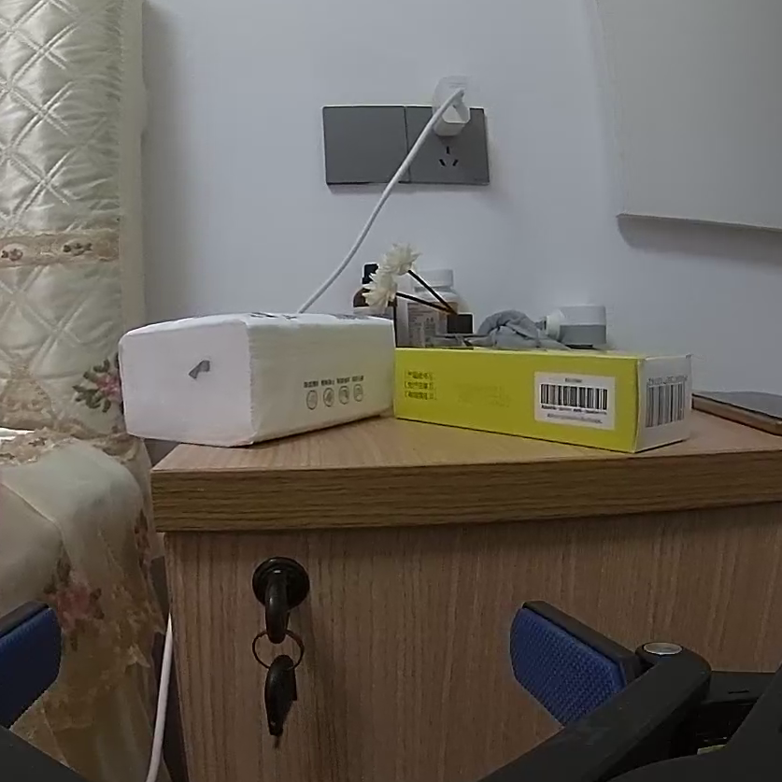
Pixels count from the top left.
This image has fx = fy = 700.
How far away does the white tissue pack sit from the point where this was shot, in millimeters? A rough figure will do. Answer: 317 mm
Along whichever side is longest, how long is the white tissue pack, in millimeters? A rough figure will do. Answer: 151 mm
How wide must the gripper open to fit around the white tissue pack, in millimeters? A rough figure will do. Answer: 57 mm
